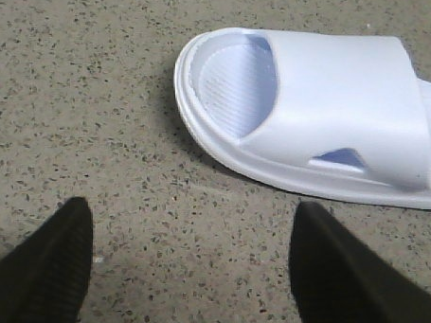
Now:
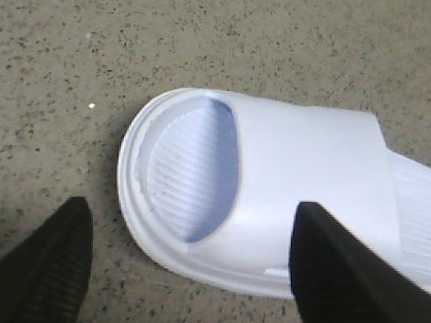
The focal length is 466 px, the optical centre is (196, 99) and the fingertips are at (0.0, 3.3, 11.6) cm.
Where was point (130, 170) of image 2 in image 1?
[184, 80]
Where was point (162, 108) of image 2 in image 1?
[206, 38]
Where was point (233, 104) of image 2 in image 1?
[267, 35]
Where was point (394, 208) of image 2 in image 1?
[423, 113]
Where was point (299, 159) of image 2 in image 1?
[330, 71]
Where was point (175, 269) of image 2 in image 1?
[231, 164]
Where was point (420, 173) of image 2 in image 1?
out of view
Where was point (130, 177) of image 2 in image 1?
[185, 85]
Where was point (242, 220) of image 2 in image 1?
[284, 116]
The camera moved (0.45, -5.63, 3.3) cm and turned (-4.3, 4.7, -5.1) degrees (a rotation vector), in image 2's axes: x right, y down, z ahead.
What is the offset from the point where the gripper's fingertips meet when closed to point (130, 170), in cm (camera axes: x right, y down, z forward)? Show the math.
In image 1: (184, 80)
Lens distortion: small
Corrected for the turn = (184, 80) rotated by (4.3, -4.7, 5.1) degrees = (149, 42)
Disparity in y = 42 - 170 = -128 px
Pixels from centre = 42 - 99 = -57 px
Depth = (focal length · move down - pixels from centre · move ahead) / disparity = (466 · (-5.63) - (-57) · 3.3) / (-128) = (-2623.58 - (-188.1)) / (-128) = -2435.48 / (-128) = 19.0 cm
Right of the camera = (x - centre x) · depth / focal length = (130 - 196) · 19.0 / 466 = -2.7 cm
Down from the camera = (y - centre y) · depth / focal length = (170 - 99) · 19.0 / 466 = 2.9 cm
From the fingertips = (right, down, depth) - fingertips = (-2.7, 2.9, 19.0) - (0.0, 3.3, 11.6) = (-2.7, -0.4, 7.4) cm
Would the fingertips close on that exact spot? no
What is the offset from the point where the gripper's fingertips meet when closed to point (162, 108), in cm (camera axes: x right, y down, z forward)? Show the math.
In image 1: (206, 38)
Lens distortion: small
Corrected for the turn = (206, 38) rotated by (4.3, -4.7, 5.1) degrees = (175, 1)
Disparity in y = 1 - 108 = -107 px
Pixels from centre = 1 - 99 = -98 px
Depth = (focal length · move down - pixels from centre · move ahead) / disparity = (466 · (-5.63) - (-98) · 3.3) / (-107) = (-2623.58 - (-323.4)) / (-107) = -2300.18 / (-107) = 21.5 cm
Right of the camera = (x - centre x) · depth / focal length = (162 - 196) · 21.5 / 466 = -1.6 cm
Down from the camera = (y - centre y) · depth / focal length = (108 - 99) · 21.5 / 466 = 0.4 cm
From the fingertips = (right, down, depth) - fingertips = (-1.6, 0.4, 21.5) - (0.0, 3.3, 11.6) = (-1.6, -2.9, 9.9) cm
Would the fingertips close on that exact spot? no
